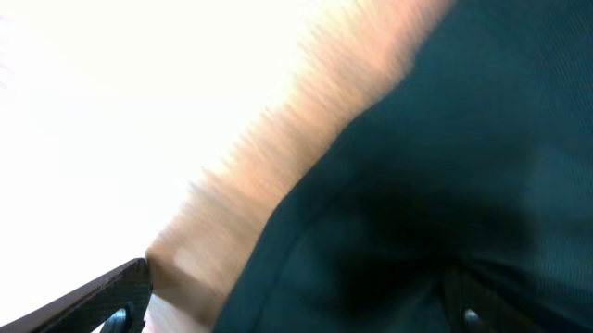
Input: Is the garment at pixel <447, 185> rightward of where the gripper currently is? Format: JSON
Output: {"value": true}
Input: How far in the gripper's pointing direction does the garment at pixel <447, 185> lie beyond the fingertips (meters)? Format: JSON
Output: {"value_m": 0.008}
Input: how far up or down should you move the gripper, in its own frame, to line up on the garment at pixel <447, 185> (meters)? Format: JSON Use signs: + is up.
Output: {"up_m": 0.028}
